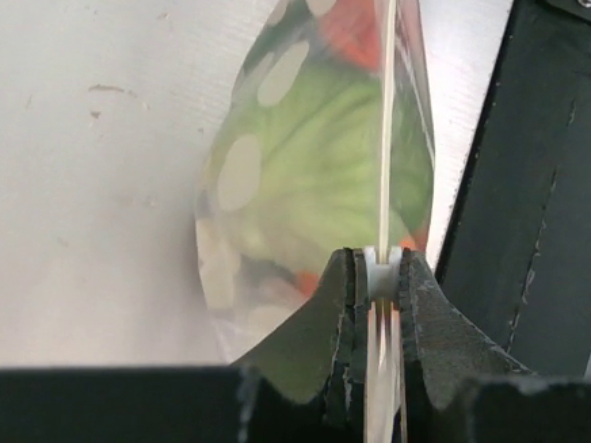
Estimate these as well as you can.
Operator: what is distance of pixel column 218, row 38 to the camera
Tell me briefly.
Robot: Pixel column 218, row 38 has a depth from the camera of 37.3 centimeters.
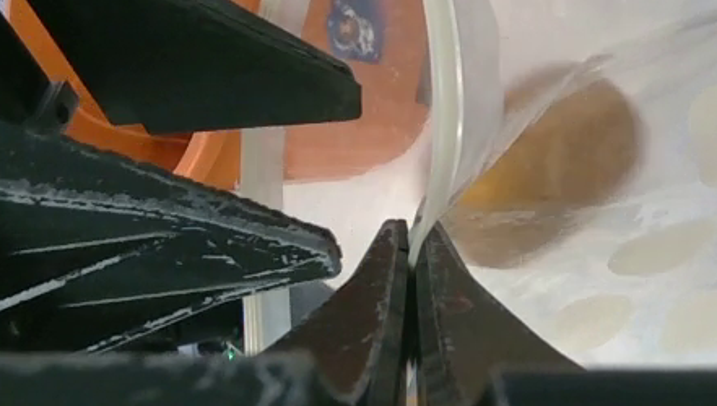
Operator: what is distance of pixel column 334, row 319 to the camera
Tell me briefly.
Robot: Pixel column 334, row 319 has a depth from the camera of 9.0 centimeters.
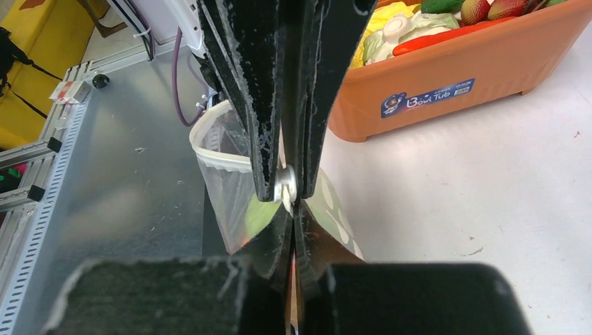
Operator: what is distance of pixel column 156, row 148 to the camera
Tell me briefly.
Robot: Pixel column 156, row 148 has a depth from the camera of 60.0 centimeters.
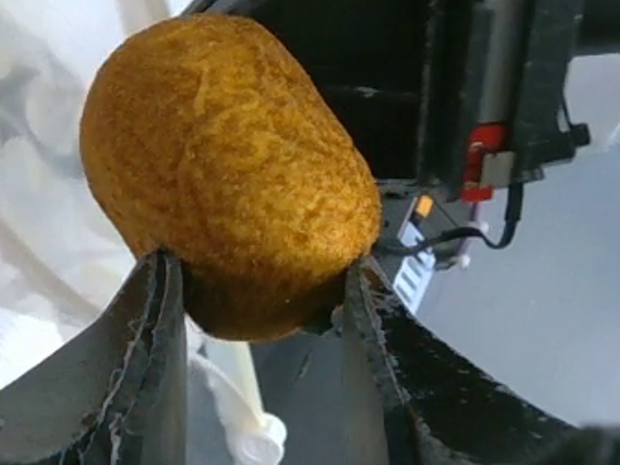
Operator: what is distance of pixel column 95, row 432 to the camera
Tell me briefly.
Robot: Pixel column 95, row 432 has a depth from the camera of 7.0 centimeters.
